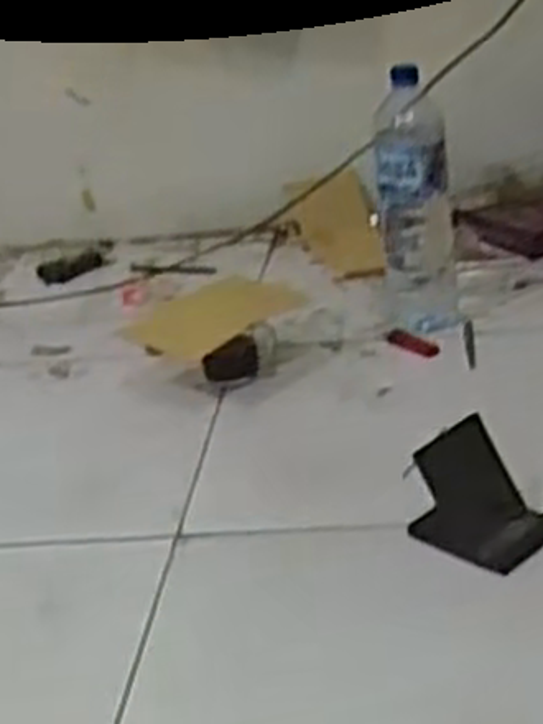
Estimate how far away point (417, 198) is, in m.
1.49
